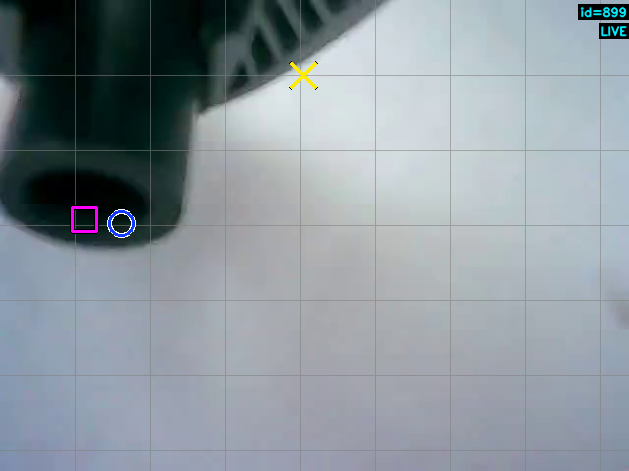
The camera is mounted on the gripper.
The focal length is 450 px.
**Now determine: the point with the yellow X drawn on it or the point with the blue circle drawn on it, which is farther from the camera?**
The point with the yellow X drawn on it

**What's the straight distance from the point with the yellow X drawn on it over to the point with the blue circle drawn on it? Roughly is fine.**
81mm

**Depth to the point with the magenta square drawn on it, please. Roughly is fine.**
63mm

